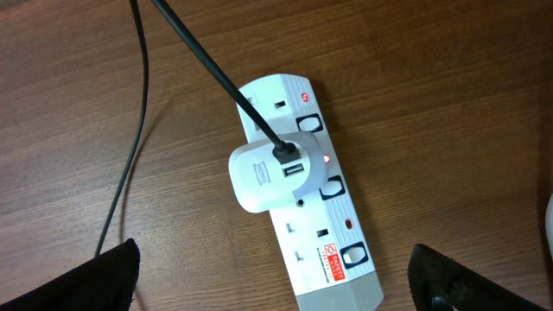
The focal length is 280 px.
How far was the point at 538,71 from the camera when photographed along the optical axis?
0.771 feet

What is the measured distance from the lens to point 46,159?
0.286m

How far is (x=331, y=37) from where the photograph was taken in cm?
26.2

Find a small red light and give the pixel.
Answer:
[326, 159]

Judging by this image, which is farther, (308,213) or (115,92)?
(115,92)

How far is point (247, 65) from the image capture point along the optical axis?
0.884ft

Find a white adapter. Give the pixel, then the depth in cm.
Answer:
(270, 170), 19.4 cm

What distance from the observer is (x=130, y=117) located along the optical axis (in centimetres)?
27.9

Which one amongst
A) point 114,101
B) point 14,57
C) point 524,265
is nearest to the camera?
point 524,265

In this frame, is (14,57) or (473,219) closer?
(473,219)

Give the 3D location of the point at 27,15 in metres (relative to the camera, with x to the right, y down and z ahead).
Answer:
(-0.275, -0.155, 0.310)

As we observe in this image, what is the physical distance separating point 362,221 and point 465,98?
138 millimetres

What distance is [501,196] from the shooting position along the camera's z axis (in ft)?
0.747

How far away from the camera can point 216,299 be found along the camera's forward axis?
0.812 feet

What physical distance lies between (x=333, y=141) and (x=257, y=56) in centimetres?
10.8

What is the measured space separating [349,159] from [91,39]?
29.5 centimetres

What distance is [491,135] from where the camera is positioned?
0.234 metres

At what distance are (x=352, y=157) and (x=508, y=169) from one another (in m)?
0.127

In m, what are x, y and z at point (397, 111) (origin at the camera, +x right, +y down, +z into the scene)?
(0.109, -0.038, 0.246)

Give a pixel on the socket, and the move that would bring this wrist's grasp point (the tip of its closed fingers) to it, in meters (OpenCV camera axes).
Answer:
[324,238], offset (0.040, 0.030, 0.123)
